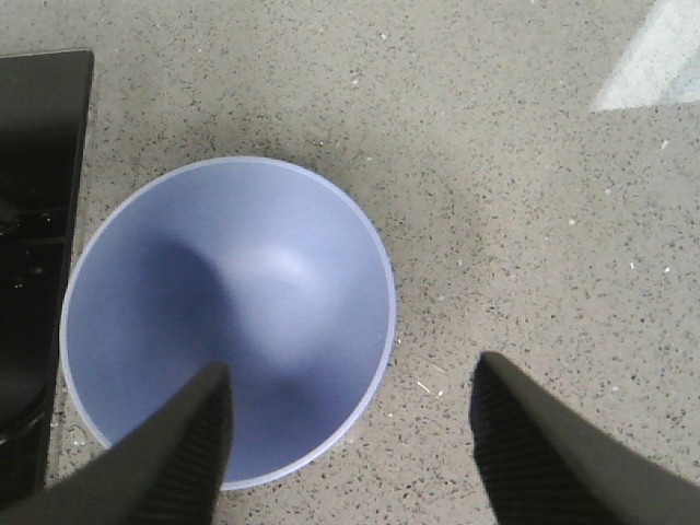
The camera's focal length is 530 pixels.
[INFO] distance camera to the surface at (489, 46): 36 cm
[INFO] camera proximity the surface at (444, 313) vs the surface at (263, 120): The surface at (444, 313)
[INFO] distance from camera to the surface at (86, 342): 25 cm
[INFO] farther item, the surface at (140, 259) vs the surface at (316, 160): The surface at (316, 160)
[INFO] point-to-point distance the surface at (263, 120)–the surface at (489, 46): 16 cm
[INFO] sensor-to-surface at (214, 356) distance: 29 cm
